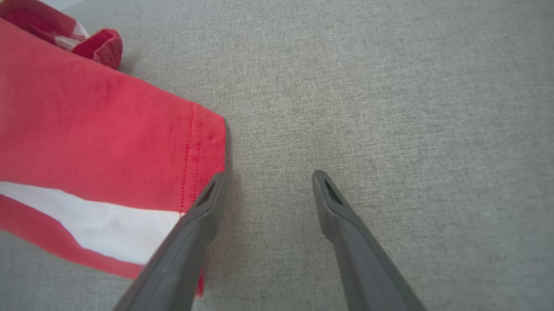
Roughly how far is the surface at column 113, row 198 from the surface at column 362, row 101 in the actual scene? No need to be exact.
16 centimeters
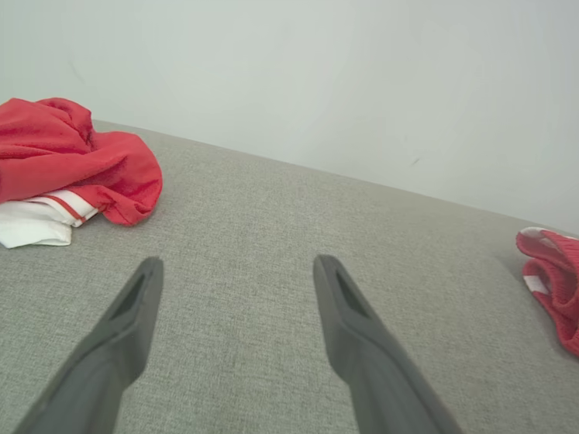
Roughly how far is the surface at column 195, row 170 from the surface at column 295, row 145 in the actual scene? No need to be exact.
30 centimeters
